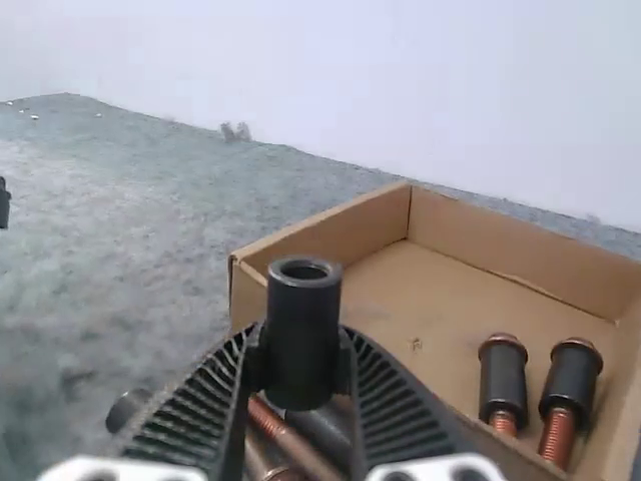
Which is the more faraway one, the spot at (x=250, y=177) or the black tubular sleeve at (x=303, y=306)? Answer: The spot at (x=250, y=177).
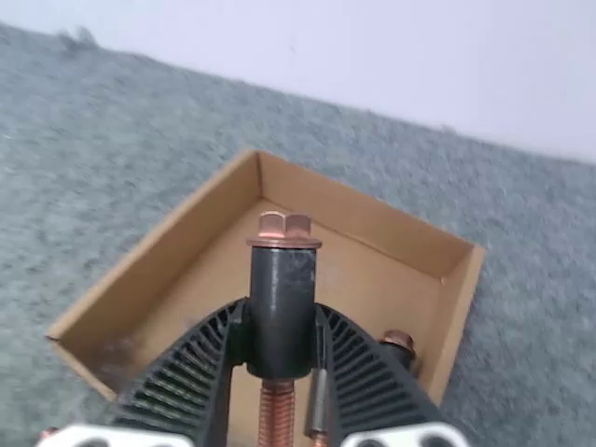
Which is the more faraway one, the spot at (x=256, y=49) or the sleeved bolt at (x=284, y=299)? Answer: The spot at (x=256, y=49).
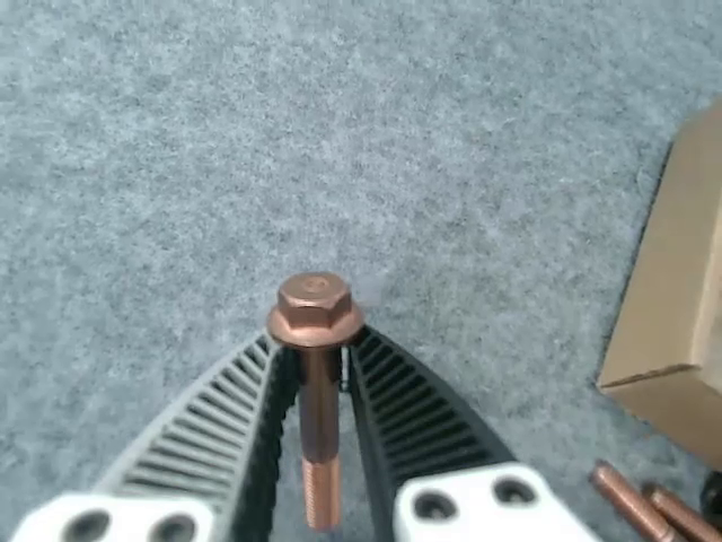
Which is the more faraway one, the spot at (x=698, y=525) or the copper hex-head bolt at (x=317, y=311)? Answer: The spot at (x=698, y=525).
